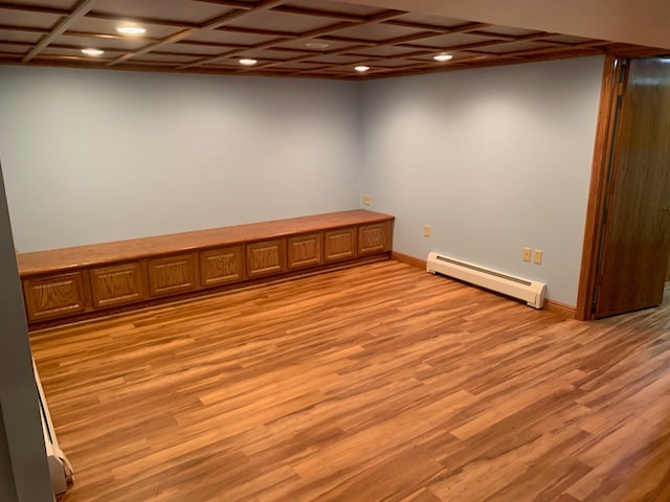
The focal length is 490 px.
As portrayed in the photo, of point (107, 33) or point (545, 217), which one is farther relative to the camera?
point (545, 217)

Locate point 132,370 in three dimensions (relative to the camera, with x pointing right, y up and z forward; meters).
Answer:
(-1.39, -0.82, 3.38)

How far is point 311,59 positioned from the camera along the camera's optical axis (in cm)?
399

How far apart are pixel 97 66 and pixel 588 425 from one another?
4567mm

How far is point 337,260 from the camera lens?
18.4ft

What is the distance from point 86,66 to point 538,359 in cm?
434

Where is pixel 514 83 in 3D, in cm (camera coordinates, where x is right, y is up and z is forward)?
(157, 147, 430)

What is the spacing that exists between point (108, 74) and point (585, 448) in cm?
458

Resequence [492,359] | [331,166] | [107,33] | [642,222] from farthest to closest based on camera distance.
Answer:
[331,166] → [642,222] → [492,359] → [107,33]

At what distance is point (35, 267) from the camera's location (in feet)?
12.8

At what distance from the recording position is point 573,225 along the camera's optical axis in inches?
160

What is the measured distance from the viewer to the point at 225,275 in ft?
15.9

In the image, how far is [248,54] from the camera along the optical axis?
3.75 m

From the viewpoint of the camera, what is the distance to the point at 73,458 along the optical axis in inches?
97.9

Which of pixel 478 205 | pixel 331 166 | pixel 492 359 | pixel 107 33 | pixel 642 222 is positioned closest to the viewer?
pixel 107 33

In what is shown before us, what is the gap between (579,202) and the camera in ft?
13.1

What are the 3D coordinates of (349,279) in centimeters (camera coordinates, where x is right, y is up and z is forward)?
(15, -31, 532)

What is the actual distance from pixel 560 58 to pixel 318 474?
11.6 feet

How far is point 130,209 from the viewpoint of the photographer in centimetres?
470

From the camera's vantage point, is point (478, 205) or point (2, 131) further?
point (478, 205)

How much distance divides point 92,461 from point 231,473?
0.72m

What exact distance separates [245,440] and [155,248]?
7.92 ft

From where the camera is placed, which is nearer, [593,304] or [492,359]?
[492,359]
